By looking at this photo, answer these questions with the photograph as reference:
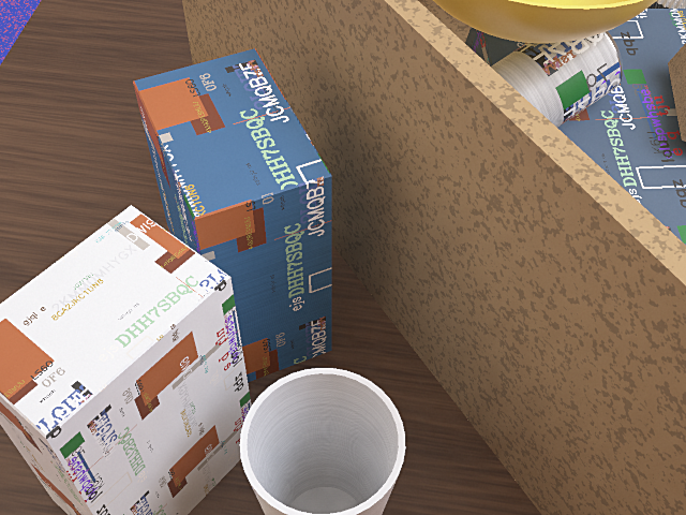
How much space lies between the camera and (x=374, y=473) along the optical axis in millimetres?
413

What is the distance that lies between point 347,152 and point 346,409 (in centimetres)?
15.3

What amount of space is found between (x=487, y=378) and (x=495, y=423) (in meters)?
0.03

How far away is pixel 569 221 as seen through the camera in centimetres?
31.7

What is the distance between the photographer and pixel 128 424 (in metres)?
0.35

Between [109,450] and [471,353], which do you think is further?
[471,353]

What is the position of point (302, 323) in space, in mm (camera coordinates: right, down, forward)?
(-23, 37, 476)

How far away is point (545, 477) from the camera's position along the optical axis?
1.410 ft

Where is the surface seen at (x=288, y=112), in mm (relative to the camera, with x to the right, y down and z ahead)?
(-27, -72, 415)

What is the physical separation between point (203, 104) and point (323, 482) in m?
0.21

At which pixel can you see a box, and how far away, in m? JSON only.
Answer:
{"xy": [247, 200], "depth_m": 0.379}

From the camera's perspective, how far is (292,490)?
0.44m

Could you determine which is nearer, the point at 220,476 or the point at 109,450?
the point at 109,450

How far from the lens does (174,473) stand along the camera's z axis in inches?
16.10

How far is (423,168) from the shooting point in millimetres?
403

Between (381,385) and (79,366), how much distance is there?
21.9cm

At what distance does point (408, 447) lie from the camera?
0.48 m
